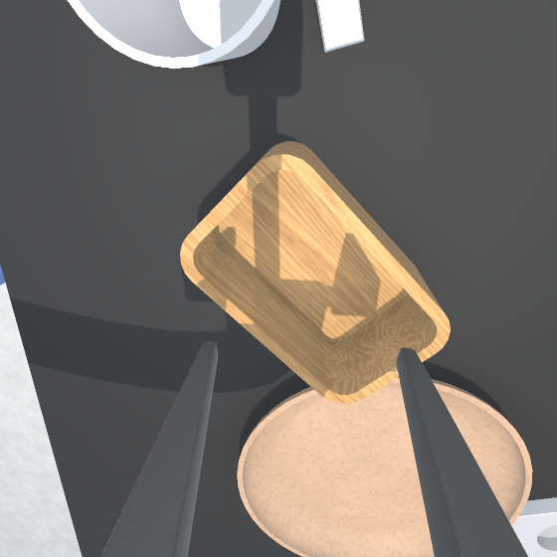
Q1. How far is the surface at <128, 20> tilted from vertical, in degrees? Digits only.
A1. 8

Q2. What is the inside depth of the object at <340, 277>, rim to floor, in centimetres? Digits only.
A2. 5.4

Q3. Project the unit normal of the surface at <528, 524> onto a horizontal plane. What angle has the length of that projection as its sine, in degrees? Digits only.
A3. 0

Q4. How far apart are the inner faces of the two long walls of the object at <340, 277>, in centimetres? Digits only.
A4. 6.8

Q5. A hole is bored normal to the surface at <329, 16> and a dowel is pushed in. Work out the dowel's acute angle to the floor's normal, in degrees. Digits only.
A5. 0

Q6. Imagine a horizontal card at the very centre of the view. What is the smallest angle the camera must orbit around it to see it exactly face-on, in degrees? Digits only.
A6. 26

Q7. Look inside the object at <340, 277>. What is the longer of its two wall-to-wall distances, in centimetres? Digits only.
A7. 11.7

